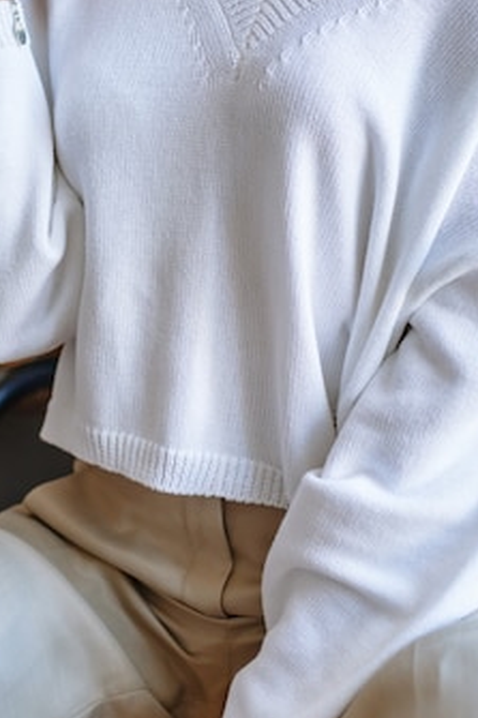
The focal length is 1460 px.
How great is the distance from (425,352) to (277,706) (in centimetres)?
23

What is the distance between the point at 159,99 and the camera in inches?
39.5

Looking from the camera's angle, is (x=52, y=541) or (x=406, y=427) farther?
(x=52, y=541)

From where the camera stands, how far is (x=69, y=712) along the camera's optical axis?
99 centimetres

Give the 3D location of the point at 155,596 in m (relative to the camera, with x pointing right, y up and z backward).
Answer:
(-0.06, -0.17, -1.06)

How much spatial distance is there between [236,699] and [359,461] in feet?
0.53

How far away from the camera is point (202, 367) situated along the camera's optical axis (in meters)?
1.00

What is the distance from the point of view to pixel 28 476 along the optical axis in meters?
3.00

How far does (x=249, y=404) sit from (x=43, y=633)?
209 millimetres

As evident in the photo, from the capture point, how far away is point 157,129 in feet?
3.29

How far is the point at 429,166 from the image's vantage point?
35.4 inches

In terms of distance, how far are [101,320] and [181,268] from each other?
0.07 metres

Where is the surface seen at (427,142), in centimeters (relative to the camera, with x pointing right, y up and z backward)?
(12, 14, -92)

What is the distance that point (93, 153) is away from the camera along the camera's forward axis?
103cm

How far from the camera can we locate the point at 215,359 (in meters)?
1.01

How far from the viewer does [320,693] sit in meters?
0.86

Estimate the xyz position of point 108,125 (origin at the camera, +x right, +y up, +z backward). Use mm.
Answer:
(-92, 164, -1022)

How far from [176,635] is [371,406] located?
26 cm

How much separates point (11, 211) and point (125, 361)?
135mm

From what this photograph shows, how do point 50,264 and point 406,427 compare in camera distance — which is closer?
point 406,427
